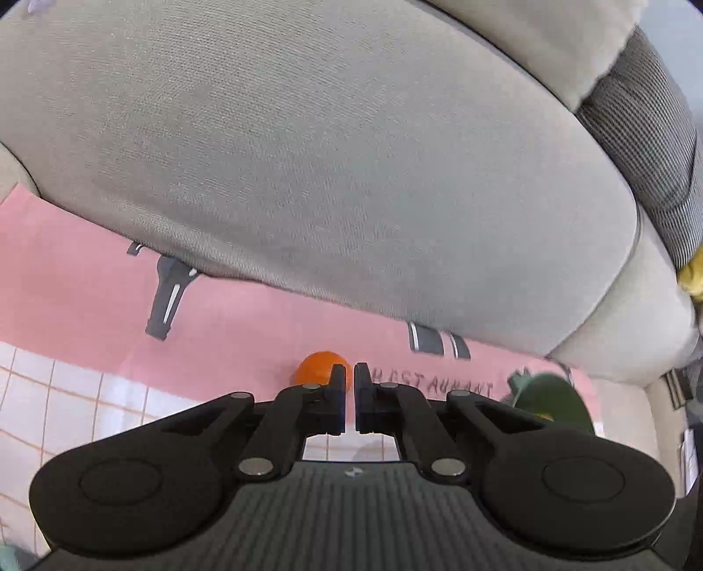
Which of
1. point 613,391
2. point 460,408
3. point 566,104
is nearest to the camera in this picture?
point 460,408

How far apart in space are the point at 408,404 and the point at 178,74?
9.94 inches

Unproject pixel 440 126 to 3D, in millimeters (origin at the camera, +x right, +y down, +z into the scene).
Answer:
(67, -131, 229)

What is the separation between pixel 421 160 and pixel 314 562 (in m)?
0.260

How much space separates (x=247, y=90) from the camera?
19.2cm

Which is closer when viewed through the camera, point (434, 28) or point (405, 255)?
point (434, 28)

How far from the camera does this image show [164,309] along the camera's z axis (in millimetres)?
219

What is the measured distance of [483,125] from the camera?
9.19 inches

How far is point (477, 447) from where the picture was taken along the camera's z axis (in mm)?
71

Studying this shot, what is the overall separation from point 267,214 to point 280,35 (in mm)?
143

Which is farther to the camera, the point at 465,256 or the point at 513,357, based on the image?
the point at 513,357

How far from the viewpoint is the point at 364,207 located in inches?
10.29

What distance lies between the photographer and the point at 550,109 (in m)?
0.241

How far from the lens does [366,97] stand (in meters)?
0.210

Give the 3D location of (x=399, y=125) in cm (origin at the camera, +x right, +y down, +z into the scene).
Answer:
(3.4, -12.7, 22.5)

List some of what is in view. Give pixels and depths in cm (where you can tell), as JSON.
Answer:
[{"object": "pink cloth", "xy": [88, 286], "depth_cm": 19.6}, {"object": "small orange", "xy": [317, 374]}, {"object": "grey cushion", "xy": [308, 167], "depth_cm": 23.5}]

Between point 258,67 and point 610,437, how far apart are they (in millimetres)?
748

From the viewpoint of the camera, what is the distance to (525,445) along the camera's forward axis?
0.061m
